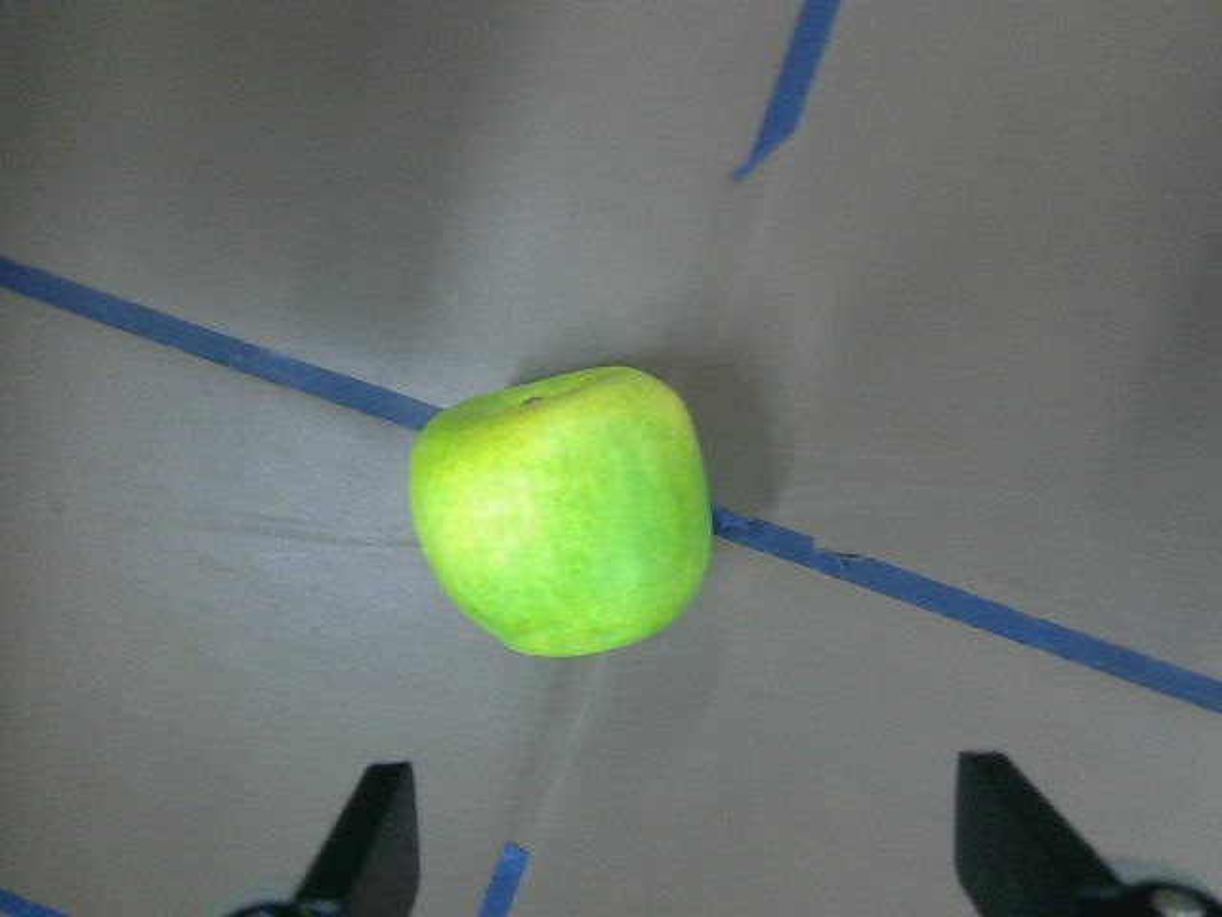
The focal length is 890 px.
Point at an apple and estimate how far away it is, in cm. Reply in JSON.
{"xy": [562, 516], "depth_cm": 21.2}
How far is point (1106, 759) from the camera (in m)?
0.283
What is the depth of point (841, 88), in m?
0.248
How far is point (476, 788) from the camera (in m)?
0.307
